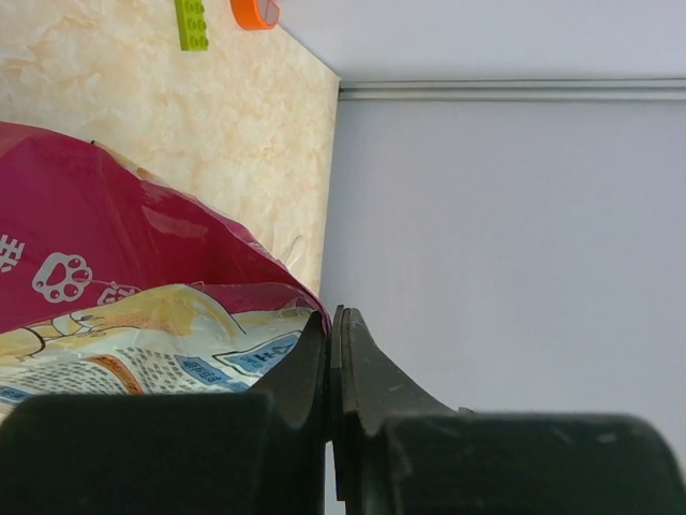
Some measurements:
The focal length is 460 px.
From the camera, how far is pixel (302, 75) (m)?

Estimated at 0.726m.

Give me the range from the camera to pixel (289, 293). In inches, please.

Around 6.0in.

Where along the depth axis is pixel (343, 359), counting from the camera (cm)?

Approximately 9.9cm.

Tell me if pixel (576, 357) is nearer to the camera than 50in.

yep

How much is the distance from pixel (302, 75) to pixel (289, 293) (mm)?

Straight line: 647mm.

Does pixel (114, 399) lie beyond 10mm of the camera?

yep

